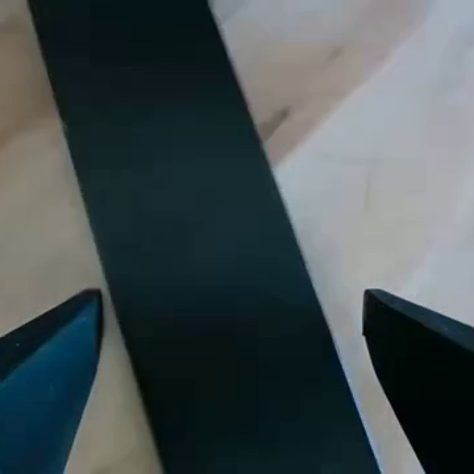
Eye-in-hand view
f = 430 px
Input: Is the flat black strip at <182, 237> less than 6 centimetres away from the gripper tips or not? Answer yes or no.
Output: Yes
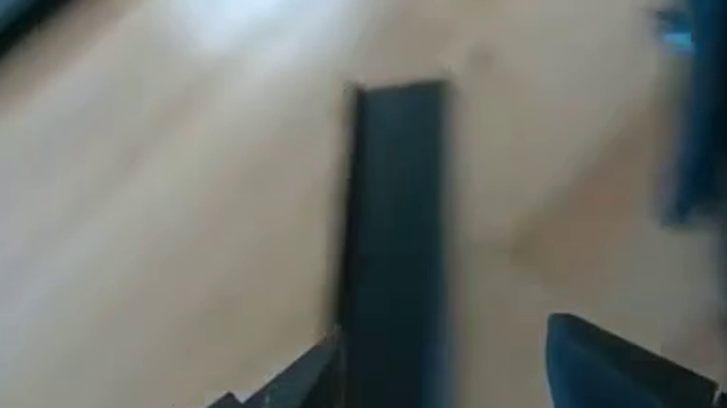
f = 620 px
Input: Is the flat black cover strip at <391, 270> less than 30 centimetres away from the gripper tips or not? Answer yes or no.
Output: Yes
